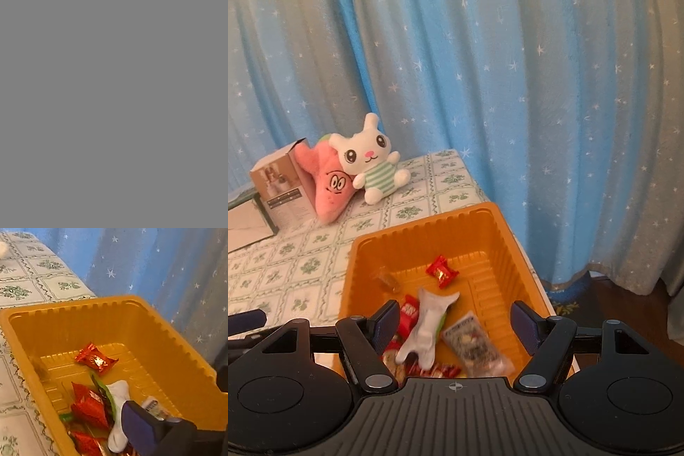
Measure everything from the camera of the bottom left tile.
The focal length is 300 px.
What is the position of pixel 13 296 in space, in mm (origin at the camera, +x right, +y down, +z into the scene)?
(-157, -72, 443)

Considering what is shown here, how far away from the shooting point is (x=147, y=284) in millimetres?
1000

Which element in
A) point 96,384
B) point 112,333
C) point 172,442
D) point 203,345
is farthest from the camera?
point 203,345

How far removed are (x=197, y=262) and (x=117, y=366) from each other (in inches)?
29.91

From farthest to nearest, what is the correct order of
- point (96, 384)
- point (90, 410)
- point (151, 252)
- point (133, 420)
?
point (151, 252)
point (96, 384)
point (90, 410)
point (133, 420)

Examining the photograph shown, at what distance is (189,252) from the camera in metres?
0.975

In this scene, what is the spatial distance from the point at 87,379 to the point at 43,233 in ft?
1.772

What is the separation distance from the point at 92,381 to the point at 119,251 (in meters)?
0.601

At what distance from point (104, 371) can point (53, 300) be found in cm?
16.3

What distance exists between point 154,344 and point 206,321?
80.2 centimetres

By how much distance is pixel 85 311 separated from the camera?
375 millimetres

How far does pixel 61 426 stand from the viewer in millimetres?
225

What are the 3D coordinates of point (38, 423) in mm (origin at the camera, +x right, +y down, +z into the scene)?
(-75, 85, 291)

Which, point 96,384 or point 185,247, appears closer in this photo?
point 96,384

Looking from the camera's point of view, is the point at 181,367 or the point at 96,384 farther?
the point at 181,367

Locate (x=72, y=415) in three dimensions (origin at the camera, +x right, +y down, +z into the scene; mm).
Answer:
(-41, 75, 292)

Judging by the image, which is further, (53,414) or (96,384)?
(96,384)

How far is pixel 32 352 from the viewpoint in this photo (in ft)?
1.155

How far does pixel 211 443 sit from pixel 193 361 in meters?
0.266

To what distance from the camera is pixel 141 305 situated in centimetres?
41.5

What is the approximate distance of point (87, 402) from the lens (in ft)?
0.952

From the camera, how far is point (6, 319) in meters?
0.304

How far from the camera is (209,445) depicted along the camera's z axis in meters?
0.094
